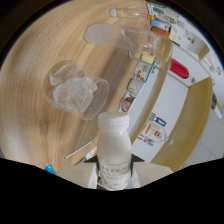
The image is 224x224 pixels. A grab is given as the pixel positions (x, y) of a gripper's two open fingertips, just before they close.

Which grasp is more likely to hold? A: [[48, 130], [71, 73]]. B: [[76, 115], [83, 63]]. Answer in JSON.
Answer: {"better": "B", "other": "finger_hits_object"}

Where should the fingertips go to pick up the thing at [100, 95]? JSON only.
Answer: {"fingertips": [[66, 117], [92, 66]]}

